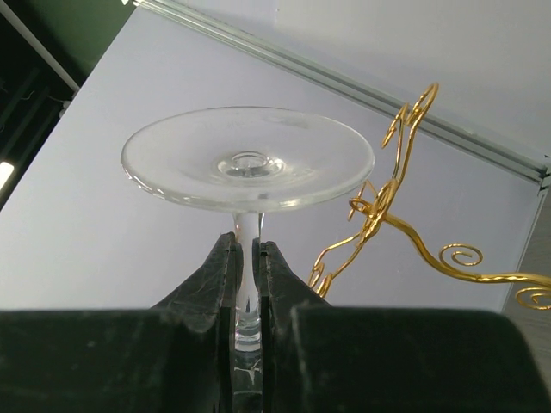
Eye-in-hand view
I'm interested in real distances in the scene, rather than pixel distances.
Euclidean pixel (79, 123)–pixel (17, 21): 1379 mm
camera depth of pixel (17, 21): 1656 mm
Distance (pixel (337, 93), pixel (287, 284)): 762 mm
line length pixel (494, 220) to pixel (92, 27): 1689 mm
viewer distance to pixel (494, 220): 766 mm
